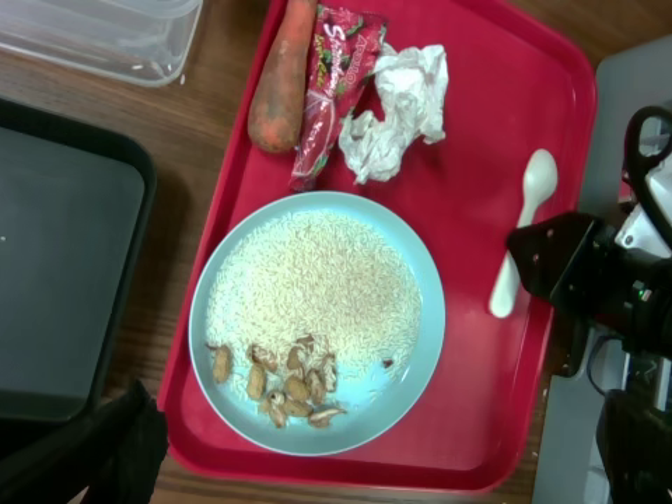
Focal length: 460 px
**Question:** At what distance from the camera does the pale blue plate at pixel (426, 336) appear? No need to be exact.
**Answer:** Maybe 355 millimeters.

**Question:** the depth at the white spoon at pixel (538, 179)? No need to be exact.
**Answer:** Roughly 396 millimeters.

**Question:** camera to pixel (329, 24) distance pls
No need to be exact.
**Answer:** The depth is 325 millimeters.

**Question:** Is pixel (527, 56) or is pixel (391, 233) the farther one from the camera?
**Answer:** Pixel (527, 56) sits farther back.

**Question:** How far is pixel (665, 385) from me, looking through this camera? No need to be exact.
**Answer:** About 317 millimeters.

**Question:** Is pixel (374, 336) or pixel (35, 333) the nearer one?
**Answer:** Pretty sure it's pixel (35, 333).

